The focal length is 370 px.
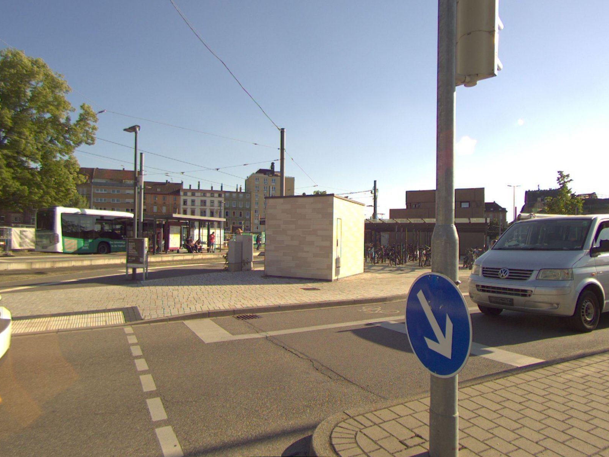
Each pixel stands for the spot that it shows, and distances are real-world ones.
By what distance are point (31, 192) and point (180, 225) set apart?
17266 millimetres

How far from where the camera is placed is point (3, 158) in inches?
1429

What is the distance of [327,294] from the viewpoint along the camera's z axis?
29.3ft

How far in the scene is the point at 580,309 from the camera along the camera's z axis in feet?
20.7

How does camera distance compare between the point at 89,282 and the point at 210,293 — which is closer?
the point at 210,293

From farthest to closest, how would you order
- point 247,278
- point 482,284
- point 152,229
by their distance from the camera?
point 152,229 → point 247,278 → point 482,284

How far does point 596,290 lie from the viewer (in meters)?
6.51

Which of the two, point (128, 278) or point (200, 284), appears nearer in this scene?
point (200, 284)

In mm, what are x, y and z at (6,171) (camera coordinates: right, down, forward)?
(-30101, -5564, 36841)

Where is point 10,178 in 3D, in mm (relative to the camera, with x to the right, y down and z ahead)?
(-28859, -4678, 35780)

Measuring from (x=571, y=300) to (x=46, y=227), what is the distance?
27.1m

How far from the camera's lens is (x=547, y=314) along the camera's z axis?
7251 mm

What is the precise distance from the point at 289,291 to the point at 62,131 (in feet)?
156

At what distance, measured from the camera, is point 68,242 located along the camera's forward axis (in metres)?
23.9

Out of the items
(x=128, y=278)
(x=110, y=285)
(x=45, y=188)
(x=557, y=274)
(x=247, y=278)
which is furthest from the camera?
(x=45, y=188)

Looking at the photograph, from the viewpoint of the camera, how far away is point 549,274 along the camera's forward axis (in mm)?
6570

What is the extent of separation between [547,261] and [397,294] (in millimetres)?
3889

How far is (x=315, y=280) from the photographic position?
12.2 meters

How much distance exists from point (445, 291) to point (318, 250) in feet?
14.1

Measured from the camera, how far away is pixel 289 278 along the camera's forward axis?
1249 cm

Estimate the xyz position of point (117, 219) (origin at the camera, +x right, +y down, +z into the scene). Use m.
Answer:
(-14.63, -0.69, 28.72)

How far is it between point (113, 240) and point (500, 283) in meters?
26.5

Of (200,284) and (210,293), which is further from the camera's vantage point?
(200,284)
